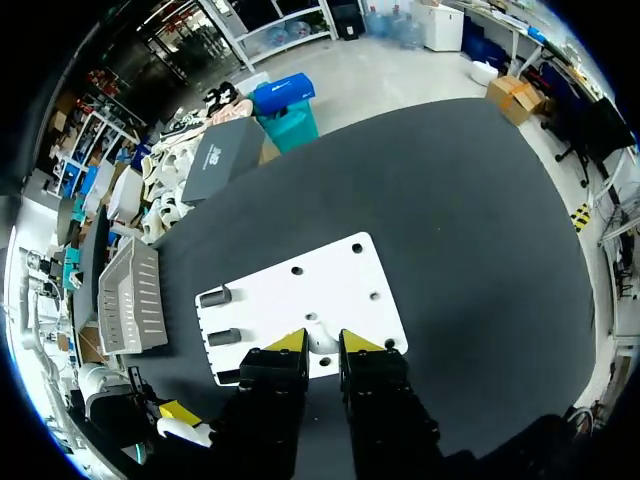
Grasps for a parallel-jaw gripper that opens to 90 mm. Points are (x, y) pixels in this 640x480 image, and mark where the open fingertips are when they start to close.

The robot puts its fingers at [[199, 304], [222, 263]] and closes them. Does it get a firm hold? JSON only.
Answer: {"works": false, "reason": "slips"}

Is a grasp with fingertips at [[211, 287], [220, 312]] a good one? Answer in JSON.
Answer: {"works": true}

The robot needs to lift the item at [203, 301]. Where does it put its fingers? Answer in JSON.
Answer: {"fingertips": [[217, 285], [223, 312]]}

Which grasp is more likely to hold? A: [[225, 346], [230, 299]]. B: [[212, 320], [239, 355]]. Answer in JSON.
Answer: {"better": "B", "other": "blocked"}

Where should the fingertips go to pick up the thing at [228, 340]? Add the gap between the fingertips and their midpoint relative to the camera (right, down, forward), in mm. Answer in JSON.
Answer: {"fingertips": [[225, 322], [233, 350]], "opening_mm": 42, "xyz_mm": [-139, 125, 268]}

